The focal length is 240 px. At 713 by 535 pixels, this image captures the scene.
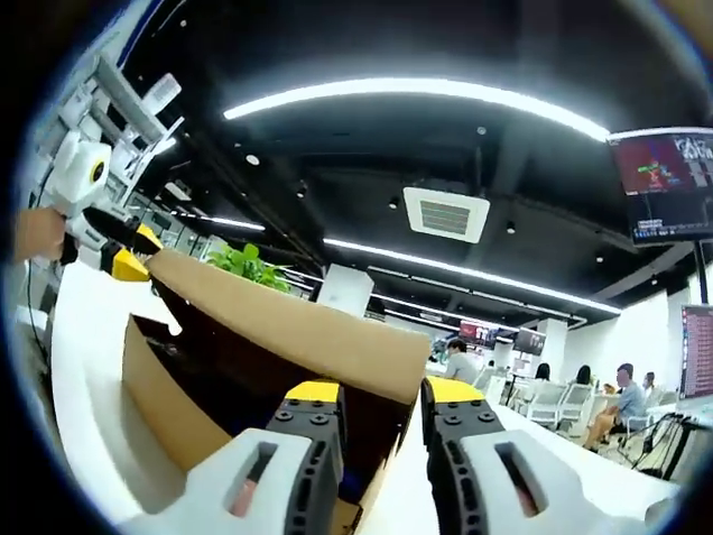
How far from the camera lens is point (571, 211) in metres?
1.85

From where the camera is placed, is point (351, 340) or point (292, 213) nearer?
point (351, 340)

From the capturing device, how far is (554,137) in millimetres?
1283

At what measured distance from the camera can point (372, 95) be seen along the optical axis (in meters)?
1.73

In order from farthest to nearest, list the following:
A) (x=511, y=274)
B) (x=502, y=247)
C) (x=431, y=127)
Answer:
(x=511, y=274)
(x=502, y=247)
(x=431, y=127)

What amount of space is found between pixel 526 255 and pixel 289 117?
3.73 meters

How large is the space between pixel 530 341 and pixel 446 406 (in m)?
3.85

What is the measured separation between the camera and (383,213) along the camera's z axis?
336.8 cm

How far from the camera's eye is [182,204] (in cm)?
486.3

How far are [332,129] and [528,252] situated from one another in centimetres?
317.3

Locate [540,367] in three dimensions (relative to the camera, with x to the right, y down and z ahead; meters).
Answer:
(2.447, 1.350, 2.227)

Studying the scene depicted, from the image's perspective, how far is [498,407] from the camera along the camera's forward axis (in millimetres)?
784

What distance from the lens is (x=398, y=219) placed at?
11.003 feet

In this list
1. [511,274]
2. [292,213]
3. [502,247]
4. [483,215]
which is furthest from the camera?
[292,213]

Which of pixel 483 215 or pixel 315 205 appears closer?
pixel 483 215

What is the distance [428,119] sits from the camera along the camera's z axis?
70.08 inches

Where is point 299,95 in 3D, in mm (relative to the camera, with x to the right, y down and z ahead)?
(-568, -1606, 1738)

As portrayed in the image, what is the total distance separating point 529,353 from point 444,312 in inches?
97.89

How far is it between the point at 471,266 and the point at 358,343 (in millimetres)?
4218

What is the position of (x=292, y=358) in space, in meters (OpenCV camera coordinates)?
(-0.032, 0.044, 0.107)

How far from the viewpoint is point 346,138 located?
2.31 meters

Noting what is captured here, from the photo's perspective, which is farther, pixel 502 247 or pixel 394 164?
pixel 502 247

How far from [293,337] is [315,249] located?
208.56 inches
